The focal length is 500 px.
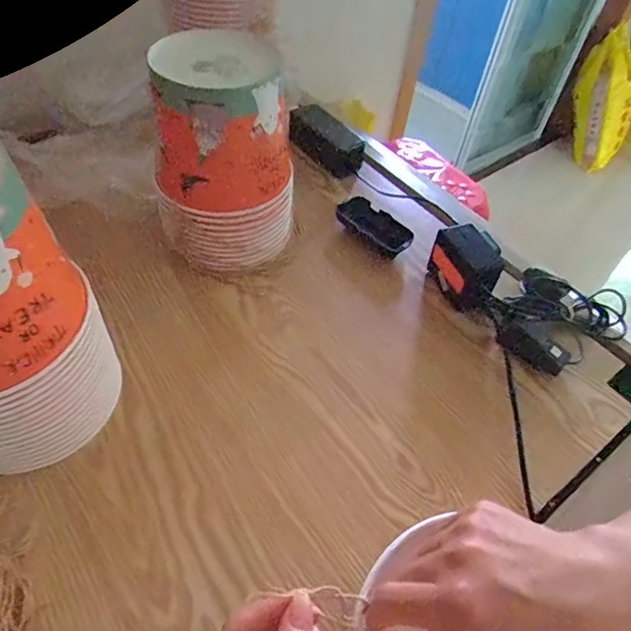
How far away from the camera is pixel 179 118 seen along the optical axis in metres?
0.481

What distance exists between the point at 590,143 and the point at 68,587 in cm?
261.5

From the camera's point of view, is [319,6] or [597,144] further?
[597,144]

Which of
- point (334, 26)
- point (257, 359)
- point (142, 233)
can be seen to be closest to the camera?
point (257, 359)

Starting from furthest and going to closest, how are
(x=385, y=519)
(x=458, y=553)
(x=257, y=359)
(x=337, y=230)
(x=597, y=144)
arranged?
(x=597, y=144) > (x=337, y=230) > (x=257, y=359) > (x=385, y=519) > (x=458, y=553)

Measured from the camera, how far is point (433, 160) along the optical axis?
1097 millimetres

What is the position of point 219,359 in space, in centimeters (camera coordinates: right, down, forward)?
(-10.3, 4.7, 53.2)

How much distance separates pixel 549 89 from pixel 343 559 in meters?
2.375

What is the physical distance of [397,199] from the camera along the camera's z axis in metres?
0.712

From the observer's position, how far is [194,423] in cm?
48.2

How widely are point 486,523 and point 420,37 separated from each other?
140.7 centimetres

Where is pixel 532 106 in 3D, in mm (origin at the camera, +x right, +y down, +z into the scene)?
(977, -942, 2240)

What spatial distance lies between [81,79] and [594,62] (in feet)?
7.560

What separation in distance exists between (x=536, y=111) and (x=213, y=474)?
7.774 ft

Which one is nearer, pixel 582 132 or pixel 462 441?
pixel 462 441

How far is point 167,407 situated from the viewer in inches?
19.34

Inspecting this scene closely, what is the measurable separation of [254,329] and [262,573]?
0.827 feet

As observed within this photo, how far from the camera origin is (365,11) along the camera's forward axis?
1414 millimetres

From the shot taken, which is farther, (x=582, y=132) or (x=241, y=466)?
(x=582, y=132)

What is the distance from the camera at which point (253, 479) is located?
452mm

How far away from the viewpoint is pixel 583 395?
20.88 inches

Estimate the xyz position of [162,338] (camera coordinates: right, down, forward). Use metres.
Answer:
(-0.167, 0.025, 0.541)

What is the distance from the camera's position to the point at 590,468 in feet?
1.636
